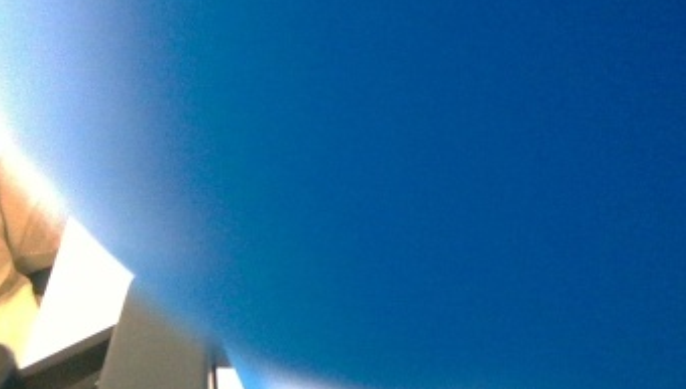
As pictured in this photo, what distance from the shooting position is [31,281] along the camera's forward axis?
1.212 ft

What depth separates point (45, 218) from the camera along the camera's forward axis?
354mm

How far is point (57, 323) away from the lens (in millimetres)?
171

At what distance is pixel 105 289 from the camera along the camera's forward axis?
7.04 inches

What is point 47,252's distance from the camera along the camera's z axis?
0.369 m

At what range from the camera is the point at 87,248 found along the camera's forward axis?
0.191 m

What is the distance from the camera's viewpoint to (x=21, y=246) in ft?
1.164

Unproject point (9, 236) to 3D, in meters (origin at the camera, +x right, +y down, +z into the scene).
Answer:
(-0.261, 0.033, 0.347)

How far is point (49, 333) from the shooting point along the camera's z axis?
16.8 centimetres

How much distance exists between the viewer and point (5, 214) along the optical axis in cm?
34.1
